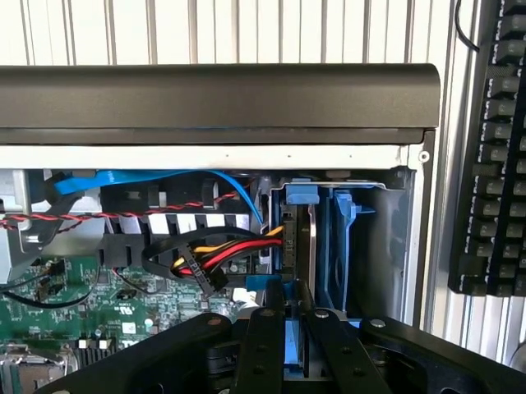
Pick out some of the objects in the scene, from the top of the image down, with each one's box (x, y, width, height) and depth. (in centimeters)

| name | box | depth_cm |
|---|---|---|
| black keyboard | [449, 0, 77, 297] | 29.5 |
| green circuit board | [0, 257, 236, 92] | 32.8 |

